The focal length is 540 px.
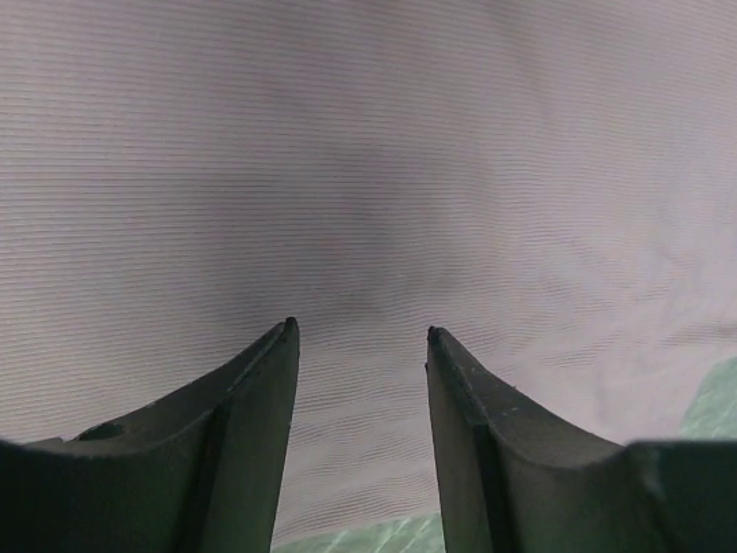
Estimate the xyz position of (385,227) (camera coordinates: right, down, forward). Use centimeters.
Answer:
(0.5, -1.5, 16.2)

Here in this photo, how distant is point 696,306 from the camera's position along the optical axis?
260 mm

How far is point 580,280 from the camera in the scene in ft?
0.699

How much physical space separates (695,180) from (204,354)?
0.653ft

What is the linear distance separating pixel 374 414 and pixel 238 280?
0.081 meters

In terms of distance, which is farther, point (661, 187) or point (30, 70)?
point (661, 187)

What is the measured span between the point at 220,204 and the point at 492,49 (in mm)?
85

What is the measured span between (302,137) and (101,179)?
0.048 m

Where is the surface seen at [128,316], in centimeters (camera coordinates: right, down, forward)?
(-6.3, 1.0, 14.3)

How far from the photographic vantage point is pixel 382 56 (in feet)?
0.445

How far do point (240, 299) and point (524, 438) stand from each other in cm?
10.1

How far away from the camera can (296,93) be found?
0.432 ft

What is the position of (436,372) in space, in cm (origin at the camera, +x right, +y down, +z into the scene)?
(1.6, 2.3, 12.6)

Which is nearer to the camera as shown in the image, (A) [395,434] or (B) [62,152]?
(B) [62,152]

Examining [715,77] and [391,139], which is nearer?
[391,139]

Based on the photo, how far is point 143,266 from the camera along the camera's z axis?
0.138 meters

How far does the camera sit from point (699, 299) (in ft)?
0.848

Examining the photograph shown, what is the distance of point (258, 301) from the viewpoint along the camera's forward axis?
0.157 m

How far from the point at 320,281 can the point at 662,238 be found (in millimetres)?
152

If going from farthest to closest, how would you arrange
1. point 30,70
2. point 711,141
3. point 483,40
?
point 711,141 → point 483,40 → point 30,70

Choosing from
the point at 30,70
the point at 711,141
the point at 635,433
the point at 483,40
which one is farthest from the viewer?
the point at 635,433

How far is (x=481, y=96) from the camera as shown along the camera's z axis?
153mm

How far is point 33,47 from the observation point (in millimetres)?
106
